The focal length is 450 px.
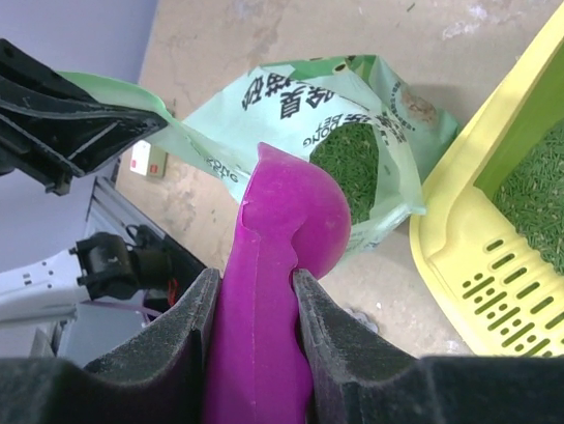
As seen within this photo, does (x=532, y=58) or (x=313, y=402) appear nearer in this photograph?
(x=313, y=402)

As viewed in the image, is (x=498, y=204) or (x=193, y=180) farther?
(x=193, y=180)

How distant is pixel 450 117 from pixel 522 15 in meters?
0.103

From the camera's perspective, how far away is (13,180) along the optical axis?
78.6 cm

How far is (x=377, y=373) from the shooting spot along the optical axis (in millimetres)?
67

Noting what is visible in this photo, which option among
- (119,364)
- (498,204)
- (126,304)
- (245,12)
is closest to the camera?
(119,364)

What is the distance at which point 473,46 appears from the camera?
419 mm

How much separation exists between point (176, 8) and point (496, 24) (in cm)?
51.5

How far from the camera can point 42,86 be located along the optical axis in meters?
0.308

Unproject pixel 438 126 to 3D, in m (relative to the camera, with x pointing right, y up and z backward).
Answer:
(0.131, 0.071, -0.386)

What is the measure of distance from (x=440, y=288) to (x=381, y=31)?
28.6 cm

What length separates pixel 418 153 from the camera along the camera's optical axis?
0.370 meters

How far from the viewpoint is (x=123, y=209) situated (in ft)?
2.682

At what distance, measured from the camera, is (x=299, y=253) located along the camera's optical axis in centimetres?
16.7

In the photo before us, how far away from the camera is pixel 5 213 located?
796mm

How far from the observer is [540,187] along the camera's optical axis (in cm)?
37.1

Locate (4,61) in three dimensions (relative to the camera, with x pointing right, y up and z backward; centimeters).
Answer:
(-18.5, 10.0, -29.3)

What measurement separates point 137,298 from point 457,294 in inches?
21.90

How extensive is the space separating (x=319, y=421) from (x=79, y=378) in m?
0.051

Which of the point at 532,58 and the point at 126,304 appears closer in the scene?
the point at 532,58

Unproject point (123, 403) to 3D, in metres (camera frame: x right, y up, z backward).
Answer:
(-0.016, -0.020, -0.045)

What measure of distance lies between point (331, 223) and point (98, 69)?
0.756m

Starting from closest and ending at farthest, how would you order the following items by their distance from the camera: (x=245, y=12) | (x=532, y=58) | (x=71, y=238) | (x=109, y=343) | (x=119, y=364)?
(x=119, y=364) < (x=532, y=58) < (x=245, y=12) < (x=109, y=343) < (x=71, y=238)
